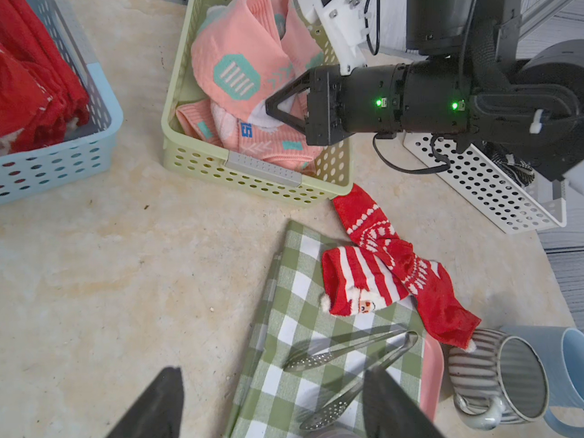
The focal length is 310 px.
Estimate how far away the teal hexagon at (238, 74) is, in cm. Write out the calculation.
Actual span ≈ 3.7 cm
Edge pixels: (224, 90), (250, 63)
Apparent span = √((250 − 224)² + (90 − 63)²) = 37 px
Distance = focal length × actual span / apparent span = 310 × 3.7 / 37 = 31.0 cm
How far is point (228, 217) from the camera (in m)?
0.356
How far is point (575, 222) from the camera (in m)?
0.613
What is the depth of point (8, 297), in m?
0.253
